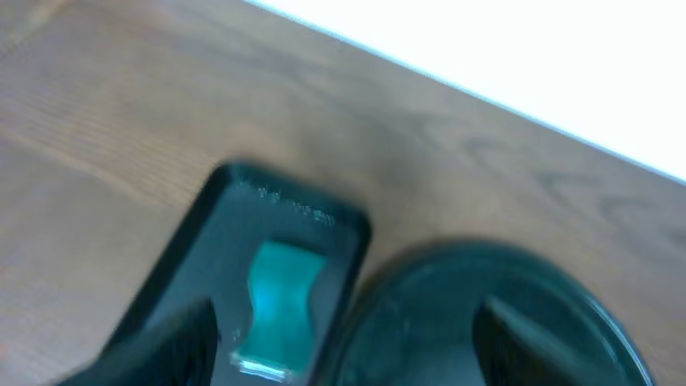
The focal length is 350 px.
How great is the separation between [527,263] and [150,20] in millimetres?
606

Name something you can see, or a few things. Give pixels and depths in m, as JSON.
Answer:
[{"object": "teal sponge", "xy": [281, 302], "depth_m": 0.343}, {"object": "small rectangular black tray", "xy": [232, 198], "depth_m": 0.407}]

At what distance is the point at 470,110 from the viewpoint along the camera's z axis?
51.4 cm

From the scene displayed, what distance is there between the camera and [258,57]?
498 mm

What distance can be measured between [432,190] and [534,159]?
0.169m

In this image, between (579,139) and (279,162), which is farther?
(579,139)

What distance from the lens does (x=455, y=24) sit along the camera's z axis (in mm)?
453

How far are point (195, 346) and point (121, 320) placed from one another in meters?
0.287

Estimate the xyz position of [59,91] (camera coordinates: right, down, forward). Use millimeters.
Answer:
(-358, -128, 431)

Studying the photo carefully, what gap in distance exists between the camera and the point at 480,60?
48.6cm

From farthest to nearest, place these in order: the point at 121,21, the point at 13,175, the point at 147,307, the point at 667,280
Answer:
the point at 121,21
the point at 667,280
the point at 13,175
the point at 147,307

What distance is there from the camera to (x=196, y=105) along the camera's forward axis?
0.452 meters

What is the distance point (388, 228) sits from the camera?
421 millimetres

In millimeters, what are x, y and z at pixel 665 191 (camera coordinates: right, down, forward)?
(470, -3, 506)

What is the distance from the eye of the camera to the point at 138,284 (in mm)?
357

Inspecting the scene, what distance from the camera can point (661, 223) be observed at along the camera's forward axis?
1.582 feet

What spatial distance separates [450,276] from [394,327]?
9.0cm
